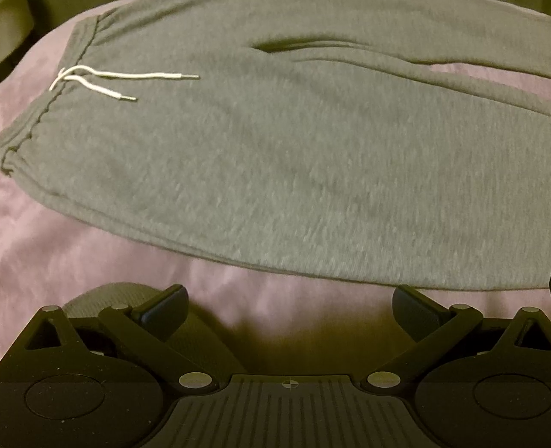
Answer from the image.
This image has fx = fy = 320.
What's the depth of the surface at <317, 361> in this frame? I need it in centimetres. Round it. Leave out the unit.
21
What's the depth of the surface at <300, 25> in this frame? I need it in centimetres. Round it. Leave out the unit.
35
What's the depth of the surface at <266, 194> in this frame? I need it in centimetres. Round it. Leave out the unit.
26
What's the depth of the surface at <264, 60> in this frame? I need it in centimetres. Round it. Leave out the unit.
31
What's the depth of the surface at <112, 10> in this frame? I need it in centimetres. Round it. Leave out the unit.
40
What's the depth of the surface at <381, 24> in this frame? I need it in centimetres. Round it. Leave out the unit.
35
